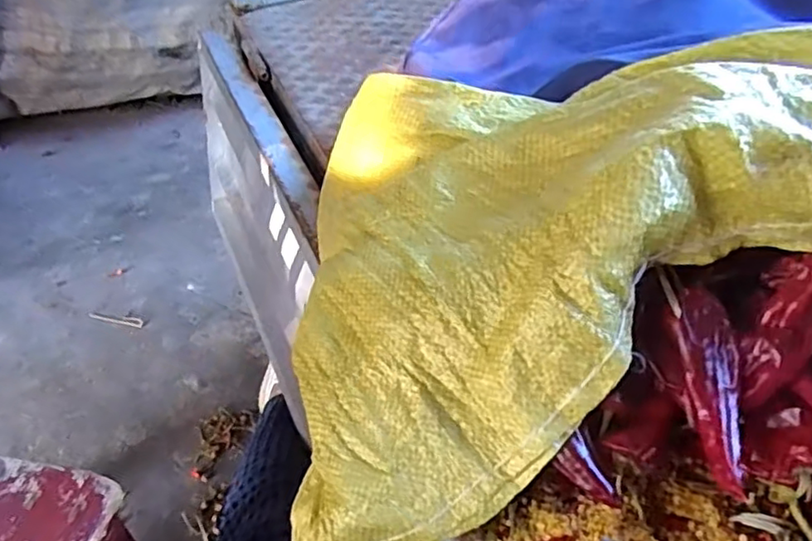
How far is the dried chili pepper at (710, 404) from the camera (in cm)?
30.7
